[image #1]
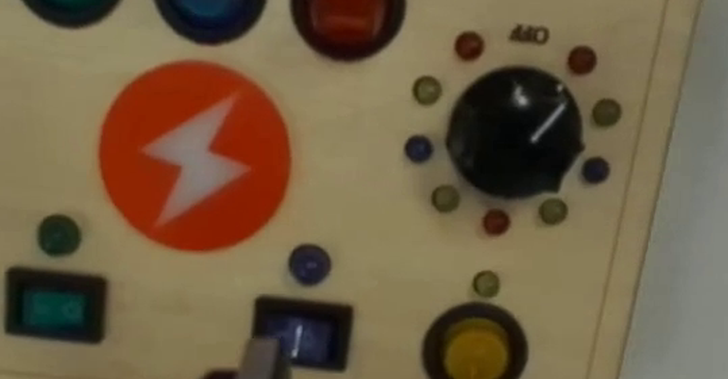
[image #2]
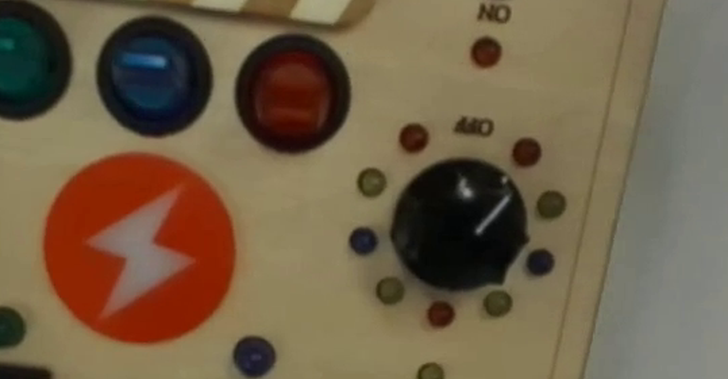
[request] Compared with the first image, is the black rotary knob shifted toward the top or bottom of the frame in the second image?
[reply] Bottom
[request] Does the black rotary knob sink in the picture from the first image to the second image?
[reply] Yes
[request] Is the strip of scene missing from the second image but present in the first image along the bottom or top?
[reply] Bottom
